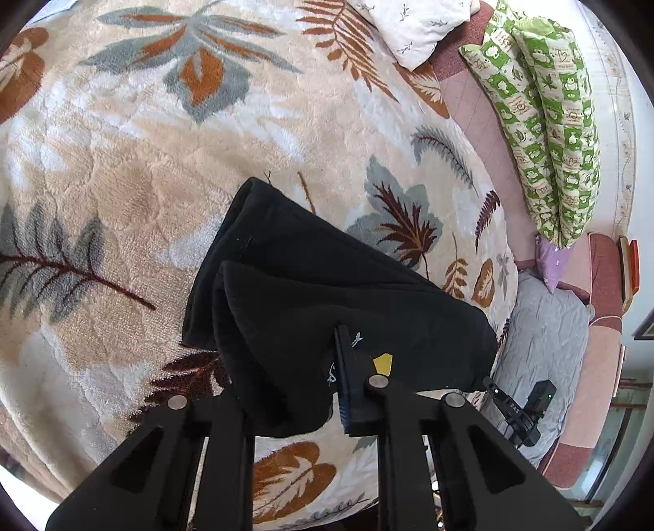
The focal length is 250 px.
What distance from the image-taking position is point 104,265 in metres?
0.09

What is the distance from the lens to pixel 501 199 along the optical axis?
0.47 metres

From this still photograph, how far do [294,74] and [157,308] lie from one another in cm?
19.1

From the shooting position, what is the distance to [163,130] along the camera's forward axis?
0.10 metres

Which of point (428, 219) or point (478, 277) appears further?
point (478, 277)

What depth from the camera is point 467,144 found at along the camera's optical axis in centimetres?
38.3

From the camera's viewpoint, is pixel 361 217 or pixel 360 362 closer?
pixel 360 362

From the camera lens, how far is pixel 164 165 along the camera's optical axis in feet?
0.35

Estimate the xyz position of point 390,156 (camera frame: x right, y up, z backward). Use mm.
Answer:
(78, 113, -230)

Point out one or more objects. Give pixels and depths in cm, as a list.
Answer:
- blanket (122, 184): 9.5 cm
- black pants (327, 286): 16.7 cm

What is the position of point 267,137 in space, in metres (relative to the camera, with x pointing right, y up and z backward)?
(-0.030, 0.083, -0.144)

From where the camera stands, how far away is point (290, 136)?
155 millimetres

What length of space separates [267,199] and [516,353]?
805 millimetres

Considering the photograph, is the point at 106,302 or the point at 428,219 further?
the point at 428,219

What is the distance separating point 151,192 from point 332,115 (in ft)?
0.49

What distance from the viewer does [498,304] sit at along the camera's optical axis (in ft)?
1.67

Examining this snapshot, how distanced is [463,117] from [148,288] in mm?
536

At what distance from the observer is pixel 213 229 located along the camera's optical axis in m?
0.13
